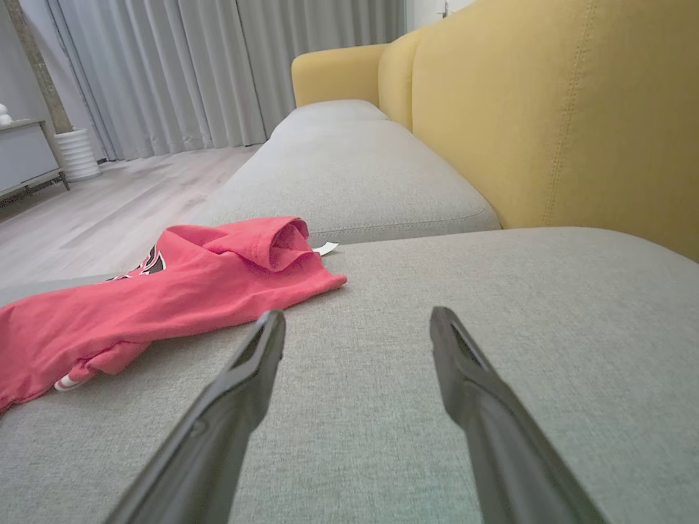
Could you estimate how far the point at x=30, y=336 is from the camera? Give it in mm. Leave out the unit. 231
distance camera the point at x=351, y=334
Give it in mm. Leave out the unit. 252
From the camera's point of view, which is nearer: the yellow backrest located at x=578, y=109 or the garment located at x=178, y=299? garment
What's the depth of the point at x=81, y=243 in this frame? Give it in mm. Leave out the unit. 1608
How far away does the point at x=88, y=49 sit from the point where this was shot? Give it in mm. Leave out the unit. 3180
